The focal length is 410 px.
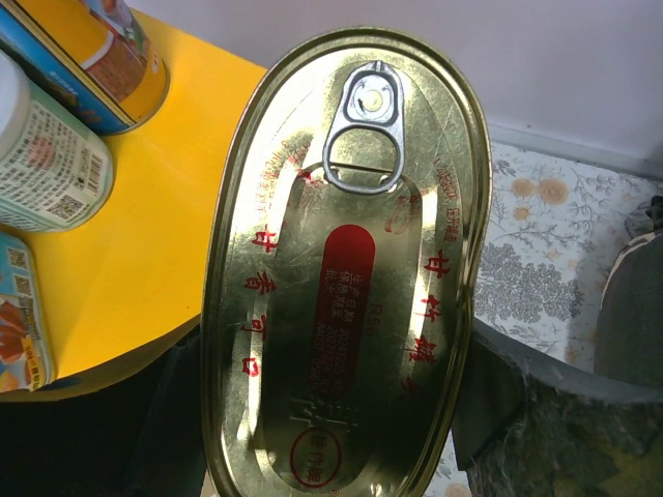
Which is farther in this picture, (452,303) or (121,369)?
(452,303)

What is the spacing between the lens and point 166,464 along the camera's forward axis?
79mm

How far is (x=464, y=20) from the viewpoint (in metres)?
0.454

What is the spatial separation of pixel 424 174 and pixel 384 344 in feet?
0.146

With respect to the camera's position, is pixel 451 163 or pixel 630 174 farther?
pixel 630 174

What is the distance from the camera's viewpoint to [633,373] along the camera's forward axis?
0.351 meters

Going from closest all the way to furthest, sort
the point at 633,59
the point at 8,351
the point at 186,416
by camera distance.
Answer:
the point at 186,416
the point at 8,351
the point at 633,59

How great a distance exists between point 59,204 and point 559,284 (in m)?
0.542

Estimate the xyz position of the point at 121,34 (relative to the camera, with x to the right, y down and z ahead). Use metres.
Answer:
(-0.105, -0.108, 0.198)

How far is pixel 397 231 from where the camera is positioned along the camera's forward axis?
0.103m

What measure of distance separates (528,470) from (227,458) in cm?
6.9

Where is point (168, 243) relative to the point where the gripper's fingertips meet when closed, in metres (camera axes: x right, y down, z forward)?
(-0.087, -0.024, 0.064)

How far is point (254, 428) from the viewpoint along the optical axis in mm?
101

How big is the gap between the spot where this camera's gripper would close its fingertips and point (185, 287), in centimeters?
9.4

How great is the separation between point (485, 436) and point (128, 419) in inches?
2.70

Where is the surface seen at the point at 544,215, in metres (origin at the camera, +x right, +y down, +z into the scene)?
(0.286, -0.051, 0.550)

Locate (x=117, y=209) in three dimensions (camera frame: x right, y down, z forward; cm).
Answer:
(-12.0, -2.4, 22.1)

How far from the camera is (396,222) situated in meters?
0.104

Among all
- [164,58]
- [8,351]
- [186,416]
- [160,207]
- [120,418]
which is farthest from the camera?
[164,58]

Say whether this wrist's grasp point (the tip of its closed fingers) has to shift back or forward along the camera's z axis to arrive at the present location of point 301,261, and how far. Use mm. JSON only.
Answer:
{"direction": "back", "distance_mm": 45}

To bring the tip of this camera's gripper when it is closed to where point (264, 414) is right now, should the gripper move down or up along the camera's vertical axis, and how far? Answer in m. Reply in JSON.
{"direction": "down", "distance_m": 0.022}

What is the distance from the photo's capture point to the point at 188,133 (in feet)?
0.761

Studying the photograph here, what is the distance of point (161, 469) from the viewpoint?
7.7 centimetres

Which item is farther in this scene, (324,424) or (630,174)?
(630,174)

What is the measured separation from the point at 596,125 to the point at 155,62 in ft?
1.816

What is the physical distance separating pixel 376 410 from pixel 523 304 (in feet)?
1.578

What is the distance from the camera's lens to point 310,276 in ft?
0.341
